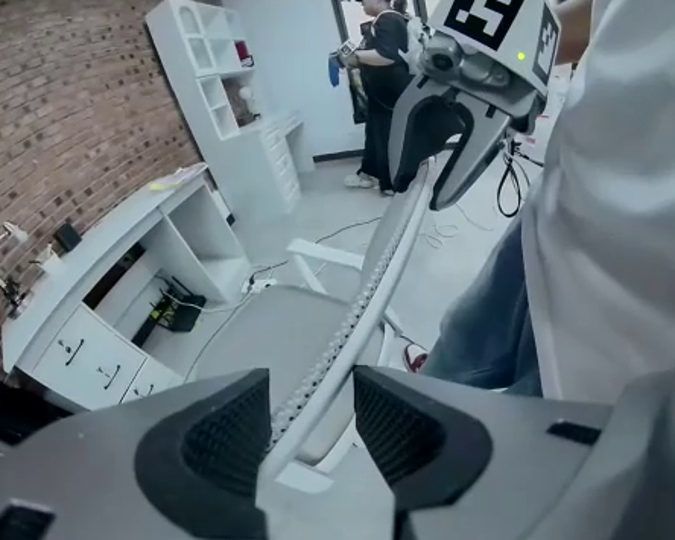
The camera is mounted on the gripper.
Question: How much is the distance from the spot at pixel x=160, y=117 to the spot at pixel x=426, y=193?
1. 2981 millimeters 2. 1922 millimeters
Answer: 2.

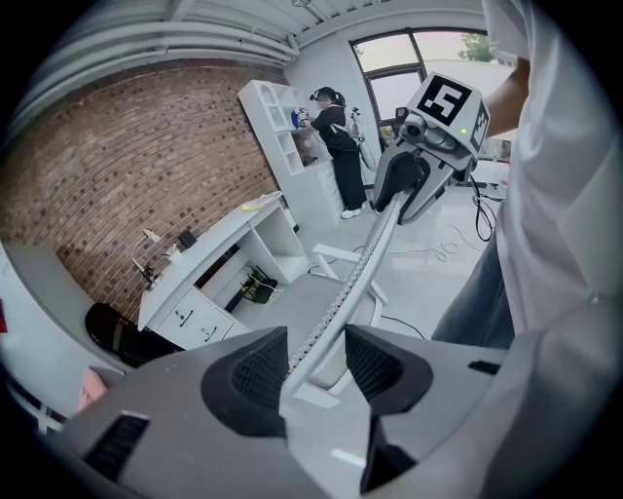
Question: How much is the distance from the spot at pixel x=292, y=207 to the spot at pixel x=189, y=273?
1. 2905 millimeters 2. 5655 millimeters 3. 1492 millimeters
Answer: 3.

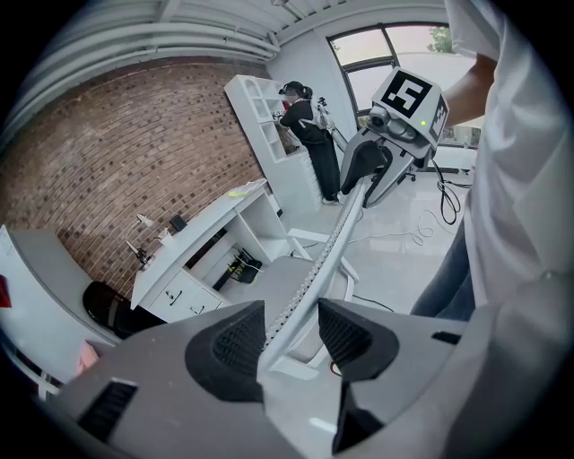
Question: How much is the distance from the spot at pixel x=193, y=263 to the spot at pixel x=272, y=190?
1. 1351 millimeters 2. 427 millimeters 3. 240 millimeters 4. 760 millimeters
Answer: 1.

